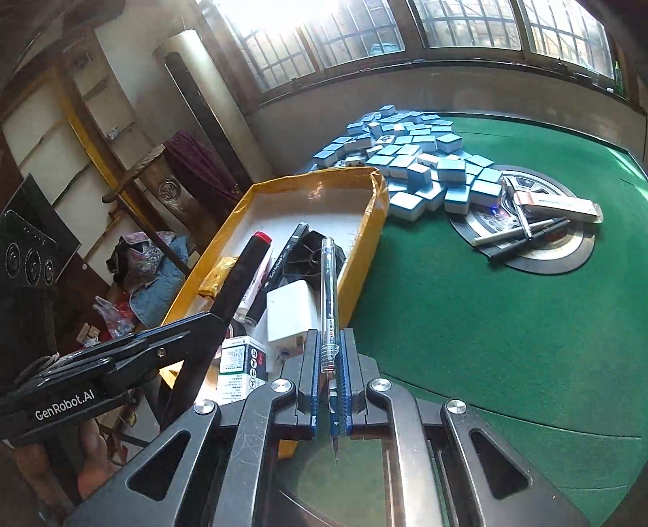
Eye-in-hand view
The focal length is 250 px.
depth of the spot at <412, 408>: 6.6 cm
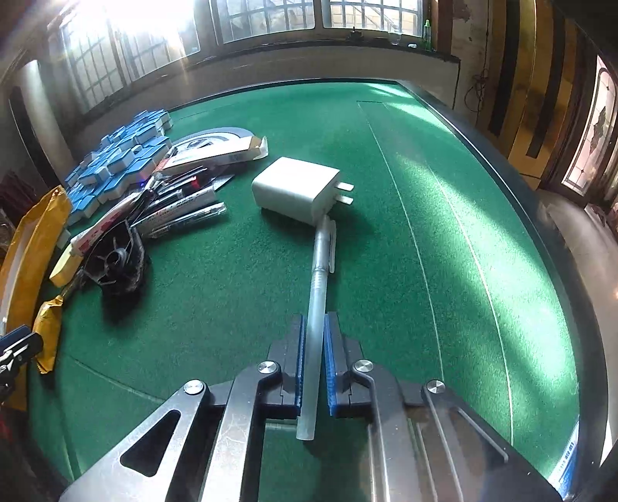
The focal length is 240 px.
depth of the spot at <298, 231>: 17.5 cm
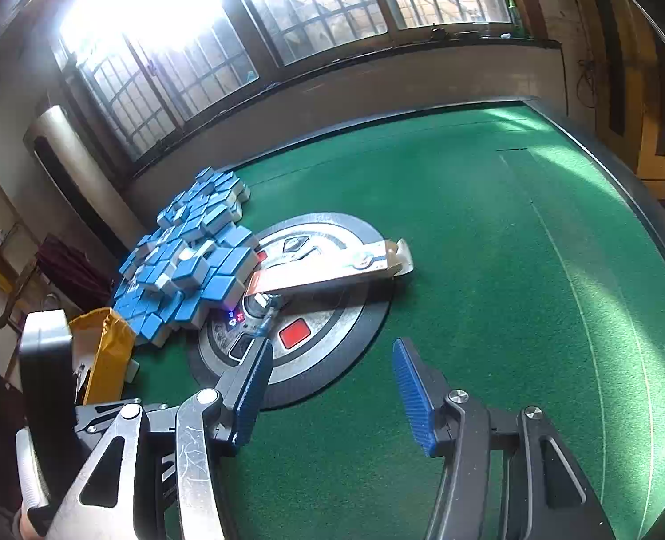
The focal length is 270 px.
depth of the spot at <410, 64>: 85.8 cm
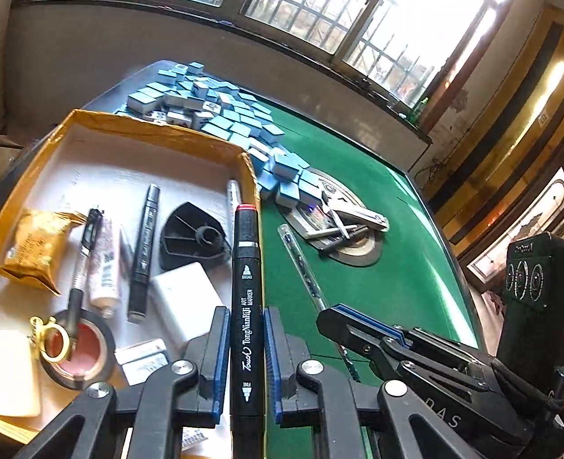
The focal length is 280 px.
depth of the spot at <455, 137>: 150.9 cm
